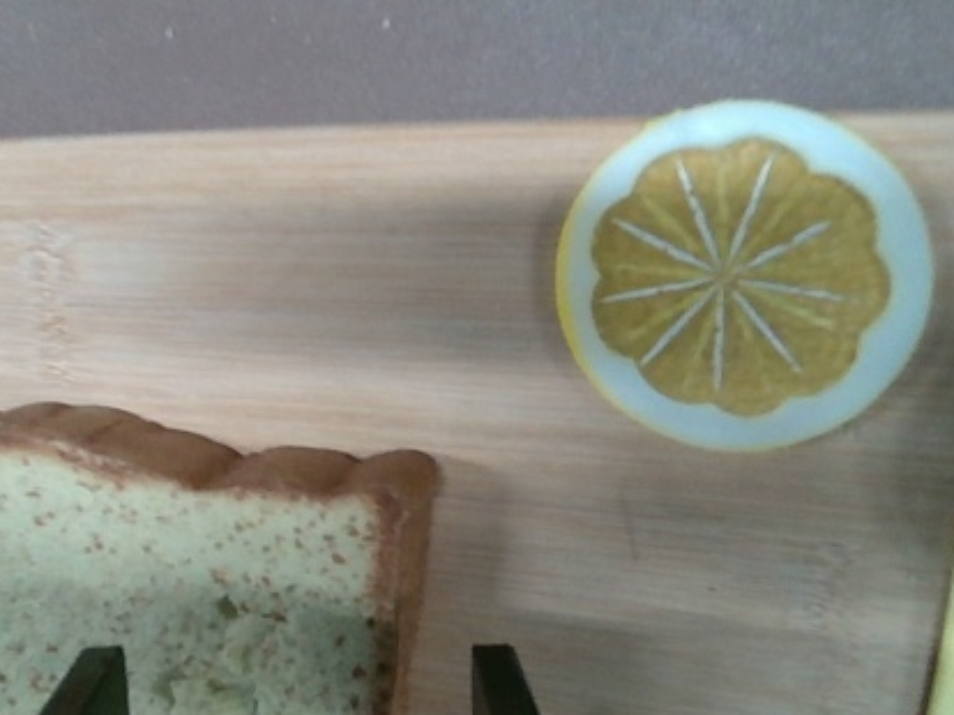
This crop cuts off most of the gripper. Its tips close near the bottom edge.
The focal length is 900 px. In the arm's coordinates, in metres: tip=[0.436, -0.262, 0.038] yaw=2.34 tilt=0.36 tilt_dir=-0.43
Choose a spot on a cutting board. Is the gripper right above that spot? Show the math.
Cutting board: pixel (256, 289)
Spot straight below the gripper: (323, 645)
Offset right in the picture ≈ -0.019 m
Offset up in the picture ≈ 0.067 m
Picture right, in the arm's axes = (cos(yaw), sin(yaw)) = (cos(2.34), sin(2.34)) = (-0.696, 0.718)
Picture up, in the arm's axes = (-sin(yaw), cos(yaw)) = (-0.718, -0.696)
Move = offset right × picture right + offset up × picture up = -0.019 × (-0.696, 0.718) + 0.067 × (-0.718, -0.696) = (-0.035, -0.060) m
New position = tip + move = (0.436, -0.262) + (-0.035, -0.060) = (0.401, -0.322) m
Length of the move = √((-0.035)² + (-0.060)²) = 0.069 m
Lined up (within 0.02 m)? 0.069 ≥ 0.02, so no
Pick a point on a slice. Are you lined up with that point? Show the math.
Slice: pixel (17, 538)
Spot straight below the gripper: (323, 645)
Offset right in the picture ≈ -0.072 m
Offset up in the picture ≈ 0.012 m
Picture right, in the arm's axes = (cos(yaw), sin(yaw)) = (cos(2.34), sin(2.34)) = (-0.696, 0.718)
Picture up, in the arm's axes = (-sin(yaw), cos(yaw)) = (-0.718, -0.696)
Move = offset right × picture right + offset up × picture up = -0.072 × (-0.696, 0.718) + 0.012 × (-0.718, -0.696) = (0.041, -0.060) m
New position = tip + move = (0.436, -0.262) + (0.041, -0.060) = (0.477, -0.322) m
Length of the move = √(0.041² + (-0.060)²) = 0.073 m
Lined up (within 0.02 m)? 0.073 ≥ 0.02, so no
